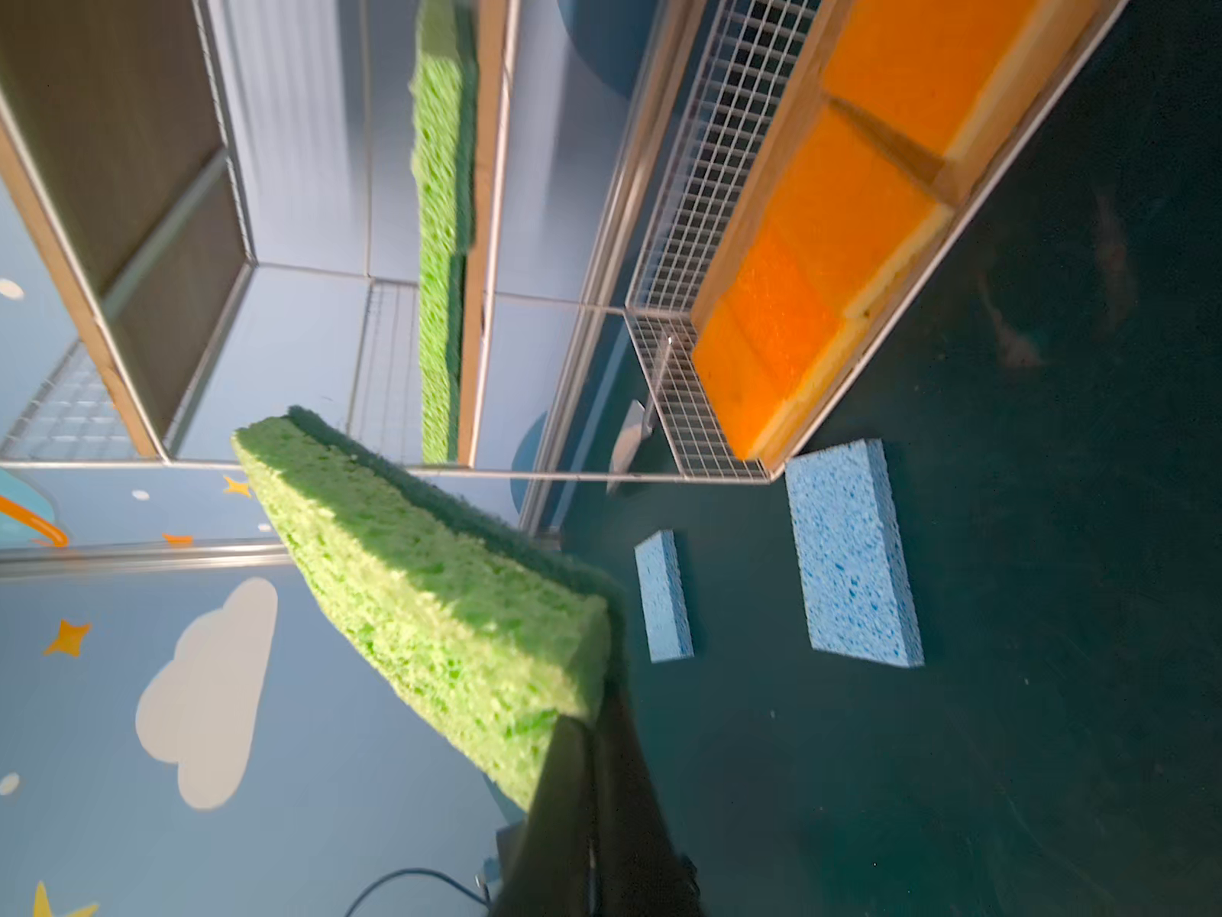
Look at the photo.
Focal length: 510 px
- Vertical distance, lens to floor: 11 in
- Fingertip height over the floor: 10 in
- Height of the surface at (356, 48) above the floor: 13 in
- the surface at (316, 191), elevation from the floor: 15 in
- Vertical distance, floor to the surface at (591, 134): 4 in
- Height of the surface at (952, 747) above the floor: 0 in
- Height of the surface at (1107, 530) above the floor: 0 in
